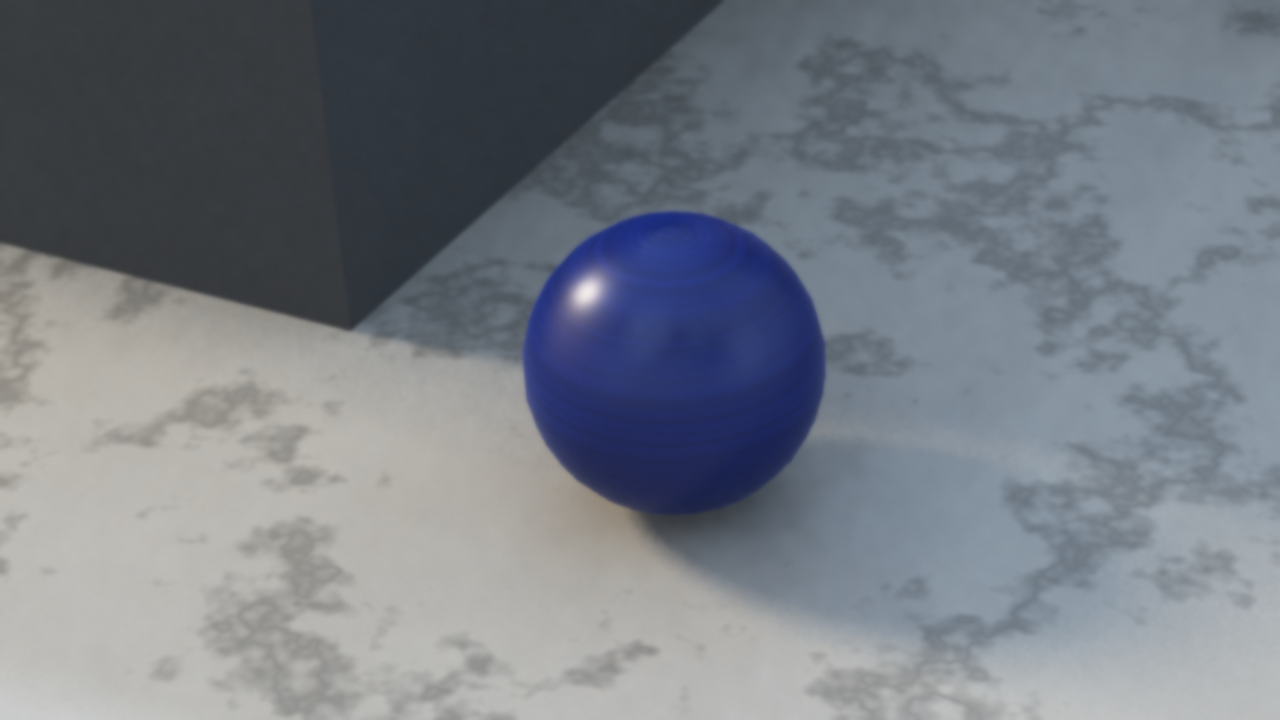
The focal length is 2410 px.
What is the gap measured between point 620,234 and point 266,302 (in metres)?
0.090

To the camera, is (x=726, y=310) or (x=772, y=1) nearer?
(x=726, y=310)

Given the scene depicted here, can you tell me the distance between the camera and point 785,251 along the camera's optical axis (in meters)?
0.408

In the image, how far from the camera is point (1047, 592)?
1.074ft

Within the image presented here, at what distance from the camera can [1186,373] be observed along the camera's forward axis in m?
0.372

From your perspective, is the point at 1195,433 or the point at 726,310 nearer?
the point at 726,310

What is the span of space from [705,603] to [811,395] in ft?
0.105

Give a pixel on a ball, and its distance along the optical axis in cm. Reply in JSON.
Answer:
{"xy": [674, 363], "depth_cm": 31.9}

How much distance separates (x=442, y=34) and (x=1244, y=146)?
5.78 inches

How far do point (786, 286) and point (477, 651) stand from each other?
0.065 meters

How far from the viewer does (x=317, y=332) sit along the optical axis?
1.286 feet

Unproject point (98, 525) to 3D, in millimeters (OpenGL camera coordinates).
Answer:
(-79, -24, -349)

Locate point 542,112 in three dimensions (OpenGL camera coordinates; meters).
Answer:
(-0.018, 0.045, -0.435)

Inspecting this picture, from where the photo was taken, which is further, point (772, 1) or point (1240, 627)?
point (772, 1)

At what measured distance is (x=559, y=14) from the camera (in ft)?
1.419

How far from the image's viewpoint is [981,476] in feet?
1.151

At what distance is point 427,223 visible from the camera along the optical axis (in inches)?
16.01

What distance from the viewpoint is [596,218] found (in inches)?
16.56
